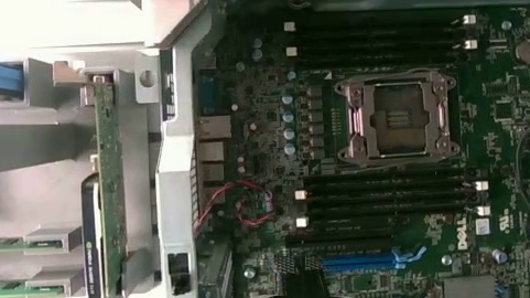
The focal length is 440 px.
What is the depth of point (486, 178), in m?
0.348
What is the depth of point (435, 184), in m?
0.361
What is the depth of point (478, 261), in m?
0.362
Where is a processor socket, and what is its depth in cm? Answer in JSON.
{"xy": [397, 110], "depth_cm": 36.1}
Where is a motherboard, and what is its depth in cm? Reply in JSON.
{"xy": [358, 132], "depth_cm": 35.6}
